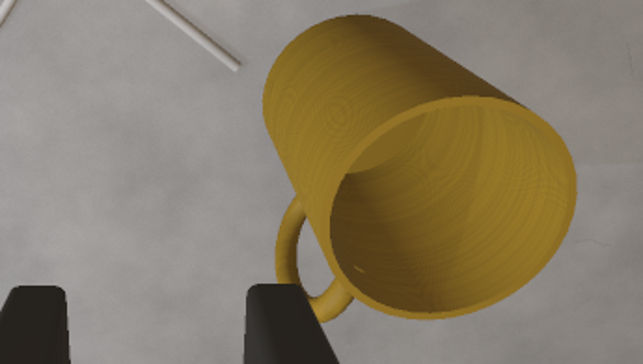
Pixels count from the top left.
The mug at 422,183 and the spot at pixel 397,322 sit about 0.113 m from each other.
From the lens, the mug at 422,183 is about 0.315 m away.
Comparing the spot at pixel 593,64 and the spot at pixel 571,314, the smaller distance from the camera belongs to the spot at pixel 593,64.
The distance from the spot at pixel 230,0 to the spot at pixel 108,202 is 0.119 m.
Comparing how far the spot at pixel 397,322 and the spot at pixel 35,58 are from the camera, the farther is the spot at pixel 397,322.
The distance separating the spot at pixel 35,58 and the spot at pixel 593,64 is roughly 0.266 m.
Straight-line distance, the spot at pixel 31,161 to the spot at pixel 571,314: 0.313 m.
